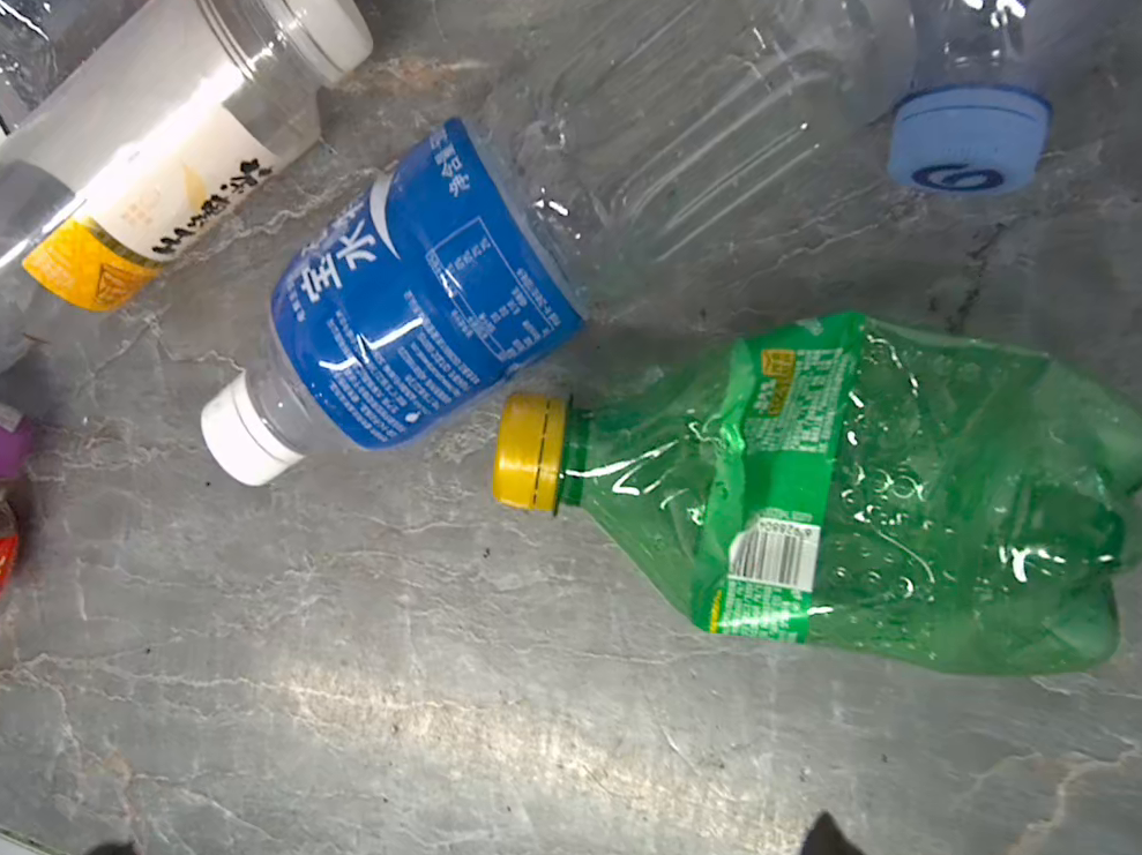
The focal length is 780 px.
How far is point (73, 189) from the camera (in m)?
0.239
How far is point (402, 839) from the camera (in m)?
0.271
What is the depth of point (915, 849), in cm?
22.3
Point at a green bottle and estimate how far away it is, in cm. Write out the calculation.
Position in the image: (870, 486)
Edges: (796, 641), (852, 314)
Size in the image = sqrt((852 - 796)^2 + (641 - 314)^2) = 332 px
Physical size: about 8.0 cm
Distance = focal length * physical size / size in the image = 780 * 8.0 / 332 = 18.8 cm
